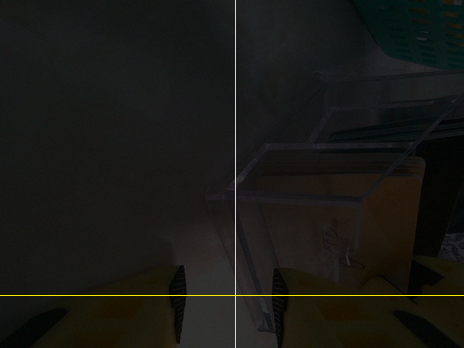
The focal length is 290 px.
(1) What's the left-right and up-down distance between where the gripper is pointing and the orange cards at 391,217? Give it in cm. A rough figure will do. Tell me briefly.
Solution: 6 cm right and 1 cm up to line up with the orange cards at 391,217.
